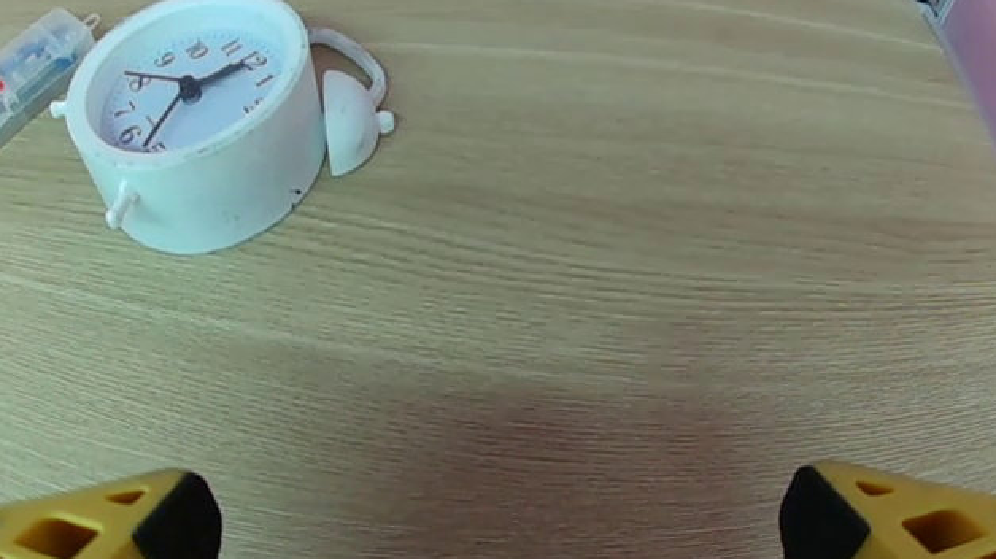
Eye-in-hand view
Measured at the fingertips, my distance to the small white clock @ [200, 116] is 0.16 meters.
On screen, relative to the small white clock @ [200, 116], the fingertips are lower.
